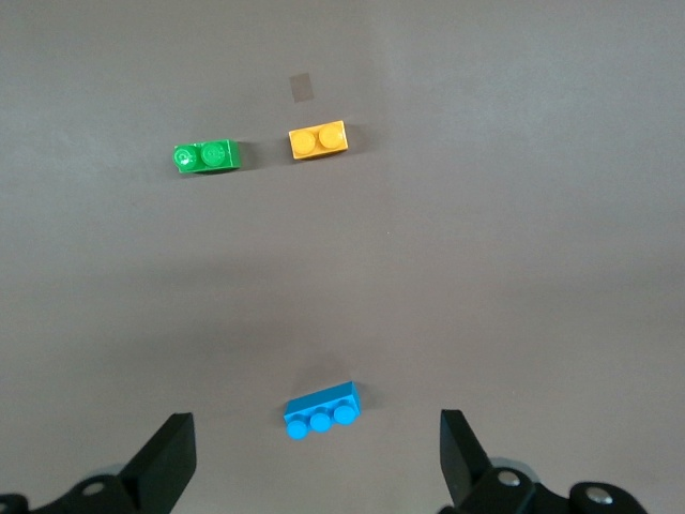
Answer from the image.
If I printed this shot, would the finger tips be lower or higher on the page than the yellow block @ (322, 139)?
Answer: In the shot, the finger tips appear lower than the yellow block @ (322, 139).
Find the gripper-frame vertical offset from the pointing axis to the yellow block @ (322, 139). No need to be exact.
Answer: Go 17 cm up.
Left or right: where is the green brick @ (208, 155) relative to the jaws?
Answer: Should be left.
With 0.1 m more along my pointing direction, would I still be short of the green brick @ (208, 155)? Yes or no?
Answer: yes
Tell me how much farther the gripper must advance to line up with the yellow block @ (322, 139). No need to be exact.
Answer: About 31 cm along the axis.
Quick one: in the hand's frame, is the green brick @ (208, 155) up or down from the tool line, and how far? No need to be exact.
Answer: The gripper should go 15 cm up.
